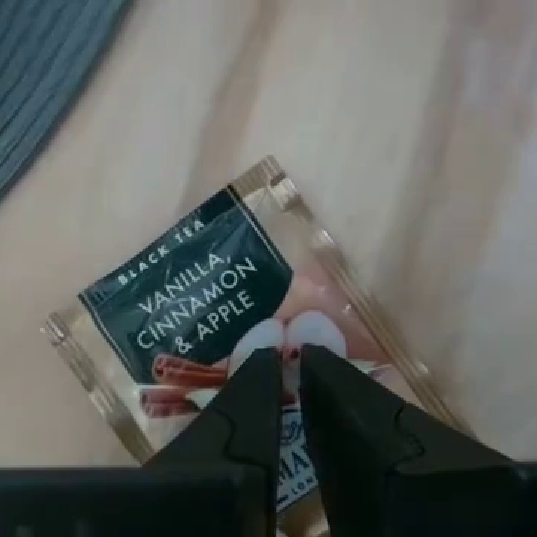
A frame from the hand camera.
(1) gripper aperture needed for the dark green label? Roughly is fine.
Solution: 1 in
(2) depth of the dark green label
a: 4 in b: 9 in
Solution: a
